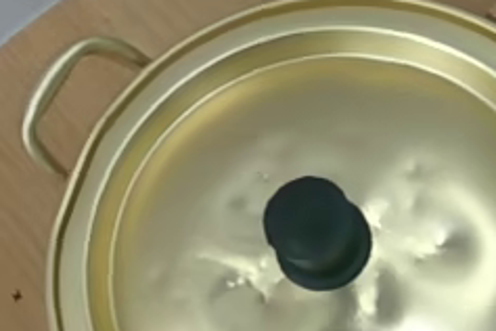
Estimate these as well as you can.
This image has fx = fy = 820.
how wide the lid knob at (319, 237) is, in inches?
1.0in
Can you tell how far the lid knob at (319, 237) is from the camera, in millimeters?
211mm
